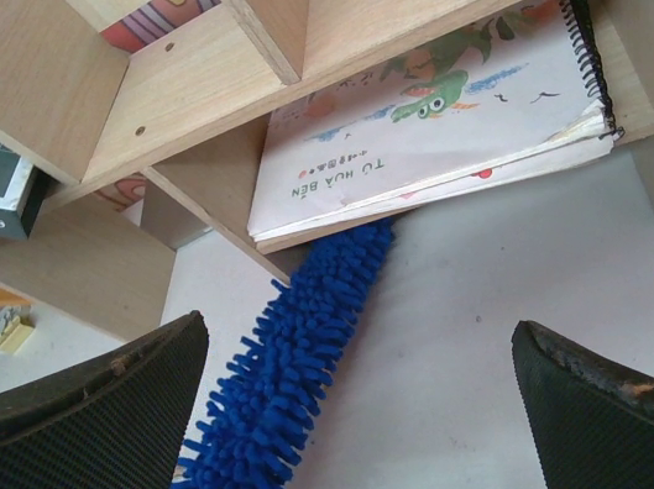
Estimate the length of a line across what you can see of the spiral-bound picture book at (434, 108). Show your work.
Physical size ≈ 28.4 cm
Opposite edges: (264, 151), (599, 68)
Size in pixels = sqrt((599 - 264)^2 + (151 - 68)^2) = 345 px
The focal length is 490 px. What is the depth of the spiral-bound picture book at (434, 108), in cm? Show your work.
Depth = focal length * physical size / size in pixels = 490 * 28.4 / 345 = 40.3 cm
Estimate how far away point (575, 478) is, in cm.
10.7
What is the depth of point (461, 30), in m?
0.401
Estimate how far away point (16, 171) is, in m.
0.323
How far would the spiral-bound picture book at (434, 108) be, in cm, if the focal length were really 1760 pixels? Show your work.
Depth = focal length * physical size / size in pixels = 1760 * 28.4 / 345 = 144.9 cm
